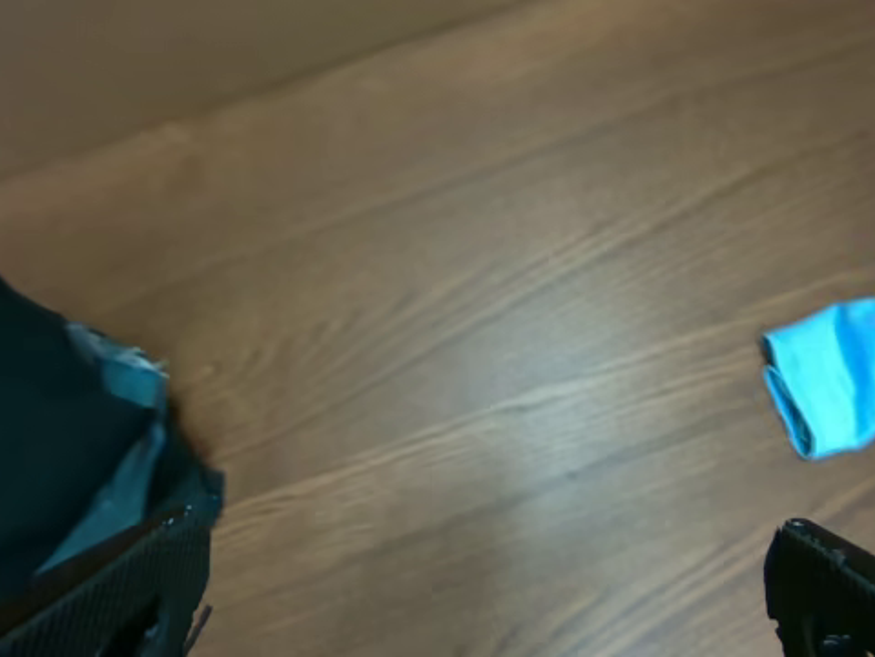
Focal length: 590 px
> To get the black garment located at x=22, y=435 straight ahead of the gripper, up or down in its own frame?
It's down.
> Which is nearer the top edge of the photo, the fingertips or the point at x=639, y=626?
The fingertips are nearer the top of the photo than the point at x=639, y=626.
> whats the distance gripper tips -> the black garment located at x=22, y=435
Distance is 13.3 inches.
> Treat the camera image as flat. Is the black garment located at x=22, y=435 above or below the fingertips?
The black garment located at x=22, y=435 appears above the fingertips in the camera image.
